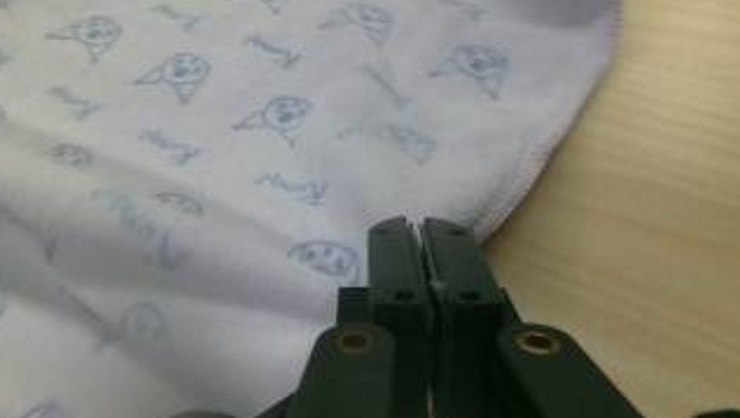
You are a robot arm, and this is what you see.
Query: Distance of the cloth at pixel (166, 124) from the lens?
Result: Roughly 0.189 m
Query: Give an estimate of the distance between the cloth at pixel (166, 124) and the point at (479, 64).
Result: Roughly 0.119 m
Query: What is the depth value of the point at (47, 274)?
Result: Roughly 0.153 m
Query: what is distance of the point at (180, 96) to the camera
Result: Roughly 0.198 m
